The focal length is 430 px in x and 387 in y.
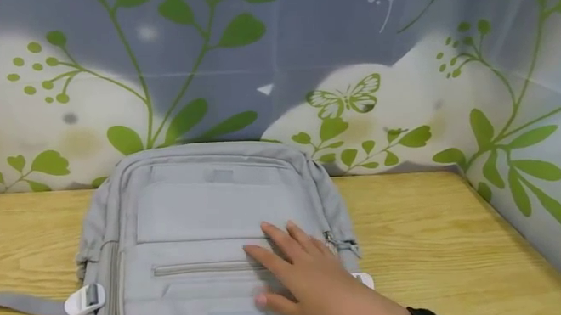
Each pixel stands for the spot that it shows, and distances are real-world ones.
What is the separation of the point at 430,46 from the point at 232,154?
1.137ft

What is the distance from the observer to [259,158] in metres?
0.659

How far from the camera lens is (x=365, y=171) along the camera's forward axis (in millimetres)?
818

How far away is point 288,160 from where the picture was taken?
0.669 m

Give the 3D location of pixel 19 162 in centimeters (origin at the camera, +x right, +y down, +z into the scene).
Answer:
(-40.2, 0.8, 63.1)

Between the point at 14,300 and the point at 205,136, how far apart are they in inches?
13.86

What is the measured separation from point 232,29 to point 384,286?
43.3 centimetres

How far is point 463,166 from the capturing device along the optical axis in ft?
2.724

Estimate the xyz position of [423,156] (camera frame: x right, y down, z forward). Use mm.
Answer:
(263, -3, 816)

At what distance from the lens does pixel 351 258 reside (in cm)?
56.3

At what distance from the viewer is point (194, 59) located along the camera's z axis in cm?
56.9

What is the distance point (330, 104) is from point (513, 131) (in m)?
0.294

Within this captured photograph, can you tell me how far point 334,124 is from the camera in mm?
715

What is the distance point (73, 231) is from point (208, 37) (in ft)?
1.234

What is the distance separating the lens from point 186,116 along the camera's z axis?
637mm

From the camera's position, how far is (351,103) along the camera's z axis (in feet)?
2.239

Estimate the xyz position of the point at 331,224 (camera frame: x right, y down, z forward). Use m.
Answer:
(0.068, 0.100, 0.599)

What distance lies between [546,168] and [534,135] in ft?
0.300
